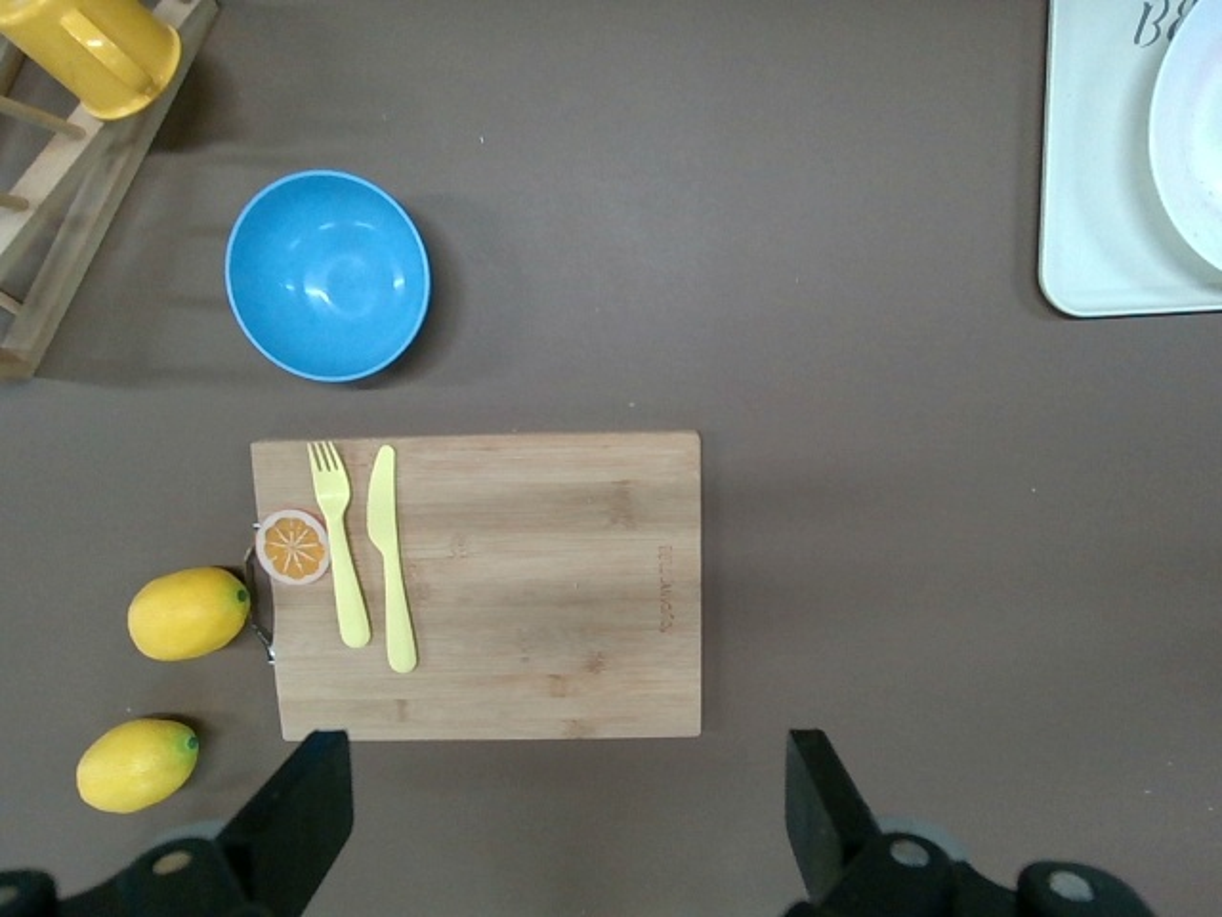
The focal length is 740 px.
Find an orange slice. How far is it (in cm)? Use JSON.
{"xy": [291, 543], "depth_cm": 54.7}
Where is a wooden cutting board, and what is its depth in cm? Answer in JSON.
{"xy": [554, 545], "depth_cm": 54.8}
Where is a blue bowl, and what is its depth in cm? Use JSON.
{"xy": [325, 256], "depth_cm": 51.5}
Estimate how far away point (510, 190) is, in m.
0.522
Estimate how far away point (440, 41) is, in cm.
50.7
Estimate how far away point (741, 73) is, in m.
0.508
